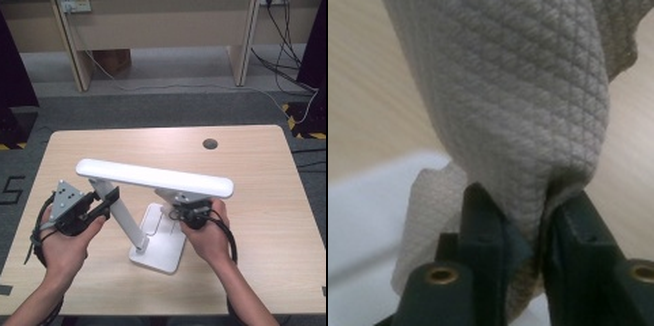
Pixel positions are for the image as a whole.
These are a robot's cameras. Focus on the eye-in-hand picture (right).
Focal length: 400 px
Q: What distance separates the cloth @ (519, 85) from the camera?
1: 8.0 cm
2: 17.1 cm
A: 1
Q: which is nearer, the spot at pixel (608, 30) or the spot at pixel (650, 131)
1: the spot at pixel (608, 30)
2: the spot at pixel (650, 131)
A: 1
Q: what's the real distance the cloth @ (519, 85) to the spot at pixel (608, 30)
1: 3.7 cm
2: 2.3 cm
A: 2
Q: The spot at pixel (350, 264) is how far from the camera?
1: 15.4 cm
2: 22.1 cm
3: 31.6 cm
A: 1
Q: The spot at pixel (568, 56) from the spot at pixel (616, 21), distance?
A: 1.5 cm.
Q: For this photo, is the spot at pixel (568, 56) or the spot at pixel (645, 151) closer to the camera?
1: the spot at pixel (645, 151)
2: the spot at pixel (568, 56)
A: 2
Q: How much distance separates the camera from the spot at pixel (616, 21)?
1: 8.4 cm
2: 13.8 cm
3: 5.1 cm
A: 1
